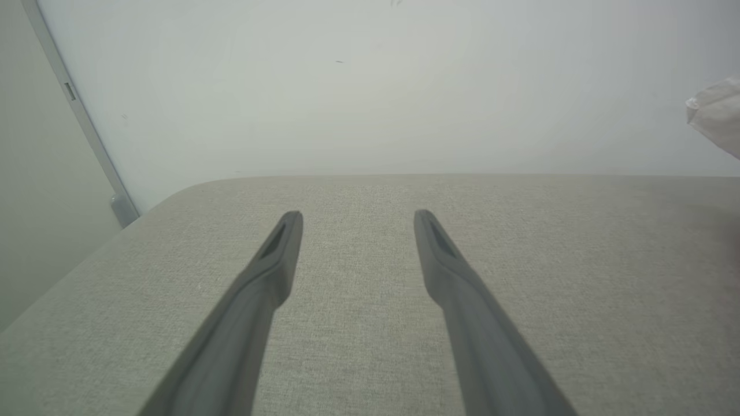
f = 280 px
Question: At what distance from the camera does the surface at 76,226 appear in inches?
Answer: 24.5 inches

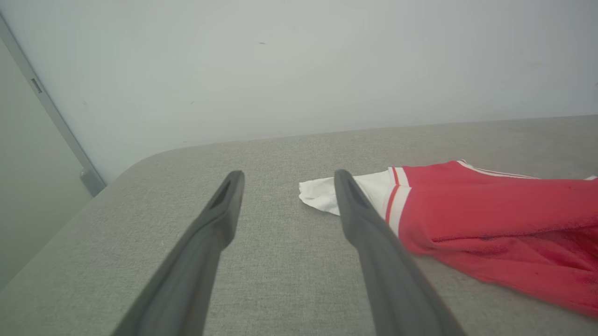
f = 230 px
Question: At what distance from the camera does the surface at 103,112 appear in inches?
Answer: 24.2 inches

